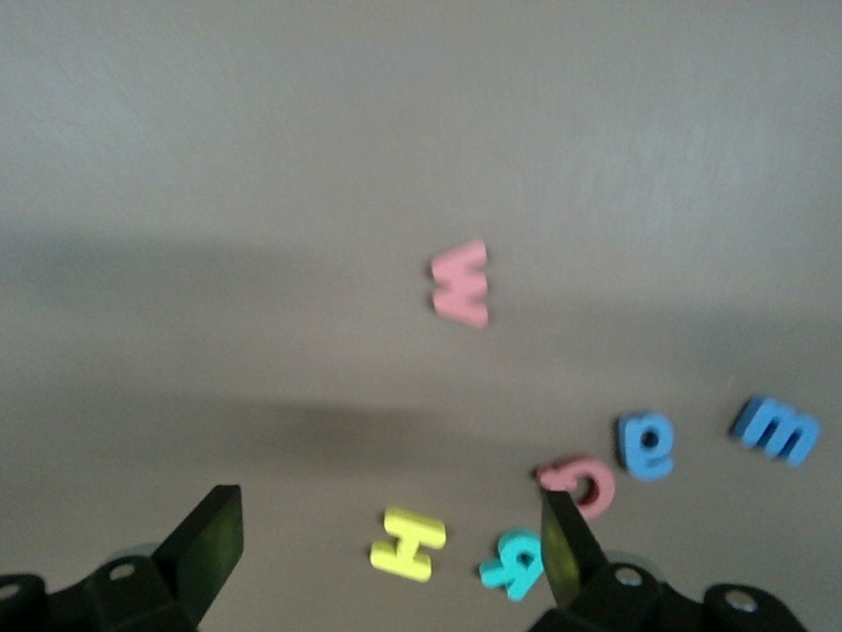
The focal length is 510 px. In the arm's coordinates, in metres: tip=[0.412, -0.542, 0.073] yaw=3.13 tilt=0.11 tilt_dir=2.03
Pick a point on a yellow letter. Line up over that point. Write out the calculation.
Yellow letter: pixel (407, 543)
Where the gripper would land: (394, 419)
Error right in the image: about 0.005 m
Error up in the image: about -0.062 m
Image right, in the arm's axes = (cos(yaw), sin(yaw)) = (cos(3.13), sin(3.13)) = (-1.000, 0.012)
Image up, in the arm's axes = (-sin(yaw), cos(yaw)) = (-0.012, -1.000)
Move = error right * image right + error up * image up = 0.005 * (-1.000, 0.012) + (-0.062) * (-0.012, -1.000) = (-0.004, 0.062) m
New position = tip + move = (0.412, -0.542) + (-0.004, 0.062) = (0.408, -0.480) m
Length of the move = sqrt((-0.004)^2 + 0.062^2) = 0.062 m
Lined up before moving (within 0.02 m)? 0.062 >= 0.02, so no
